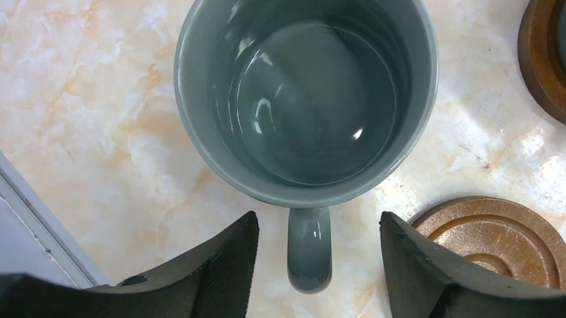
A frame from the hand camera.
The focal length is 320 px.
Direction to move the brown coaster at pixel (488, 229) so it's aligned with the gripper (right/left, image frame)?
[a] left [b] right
a
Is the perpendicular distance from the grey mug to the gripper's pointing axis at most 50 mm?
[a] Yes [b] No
a
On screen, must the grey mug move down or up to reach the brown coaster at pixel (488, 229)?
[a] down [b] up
a
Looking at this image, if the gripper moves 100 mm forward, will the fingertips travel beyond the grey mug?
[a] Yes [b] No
a
